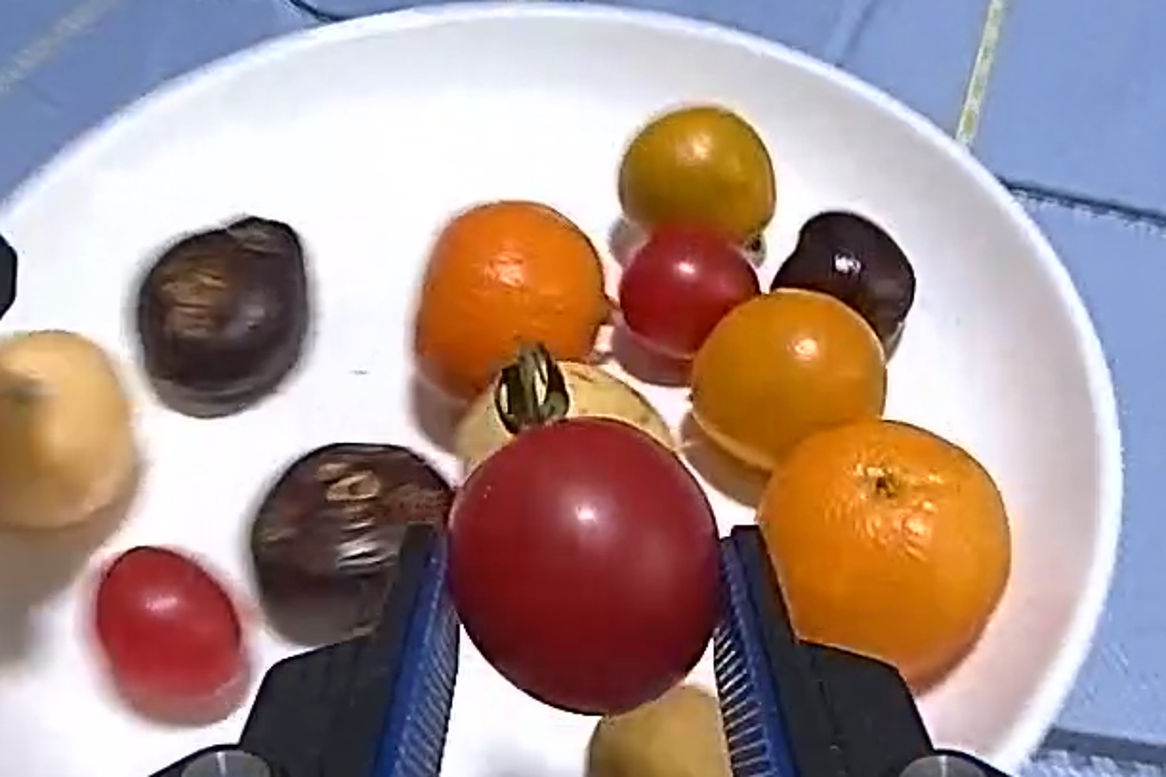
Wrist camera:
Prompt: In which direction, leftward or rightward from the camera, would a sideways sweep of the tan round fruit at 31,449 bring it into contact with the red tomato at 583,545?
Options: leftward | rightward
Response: rightward

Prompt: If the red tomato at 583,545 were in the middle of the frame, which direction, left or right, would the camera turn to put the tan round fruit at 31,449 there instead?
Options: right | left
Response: left

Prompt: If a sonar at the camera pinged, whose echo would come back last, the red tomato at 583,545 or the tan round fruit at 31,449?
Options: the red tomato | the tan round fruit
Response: the tan round fruit

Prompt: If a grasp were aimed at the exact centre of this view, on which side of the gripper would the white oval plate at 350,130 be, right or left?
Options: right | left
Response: left

